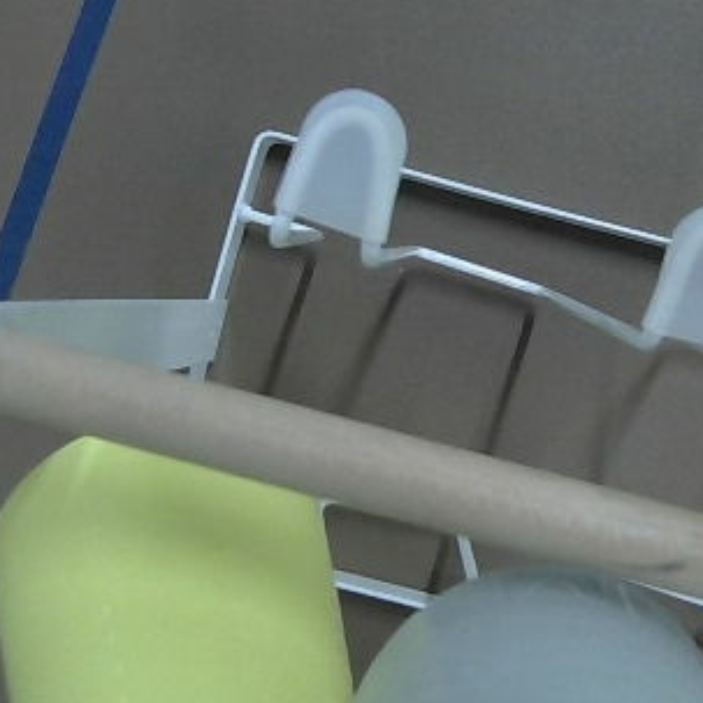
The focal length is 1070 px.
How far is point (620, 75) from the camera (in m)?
0.345
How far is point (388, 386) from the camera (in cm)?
34.2
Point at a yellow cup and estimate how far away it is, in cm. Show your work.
Position in the image: (172, 634)
Edges: (3, 647), (344, 647)
Apparent size = 344 - 3 = 341 px
Actual size: about 6.3 cm
Depth = focal length * actual size / apparent size = 1070 * 6.3 / 341 = 19.8 cm
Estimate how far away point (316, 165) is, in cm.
18.9
